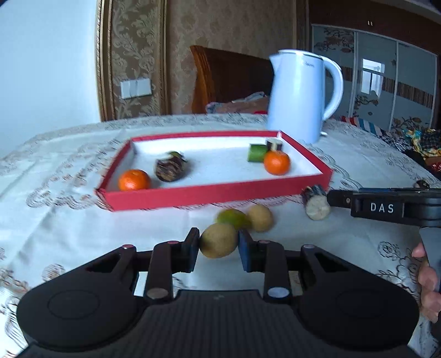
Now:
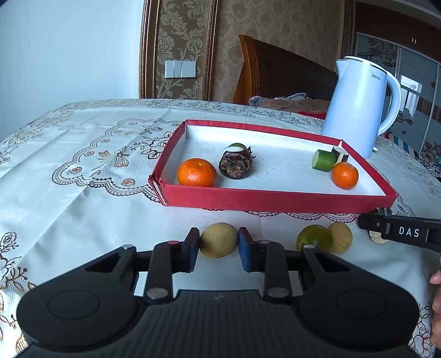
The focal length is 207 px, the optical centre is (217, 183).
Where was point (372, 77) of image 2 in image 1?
[307, 66]
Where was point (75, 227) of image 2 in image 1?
[46, 237]
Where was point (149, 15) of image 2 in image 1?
[101, 41]
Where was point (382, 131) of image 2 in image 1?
[328, 115]
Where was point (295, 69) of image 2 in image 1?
[250, 70]
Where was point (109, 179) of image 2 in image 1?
[71, 197]
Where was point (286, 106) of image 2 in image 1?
[242, 107]
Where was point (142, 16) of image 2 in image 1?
[94, 43]
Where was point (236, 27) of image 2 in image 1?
[186, 39]
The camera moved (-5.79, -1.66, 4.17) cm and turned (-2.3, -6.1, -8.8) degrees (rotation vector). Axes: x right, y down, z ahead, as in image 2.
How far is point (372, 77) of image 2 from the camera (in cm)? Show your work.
In image 1: (307, 66)
Lens distortion: too large to triangulate
Depth ≈ 32.4 cm
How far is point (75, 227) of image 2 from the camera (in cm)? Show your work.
In image 1: (46, 237)
Lens distortion: too large to triangulate
Depth ≈ 16.6 cm
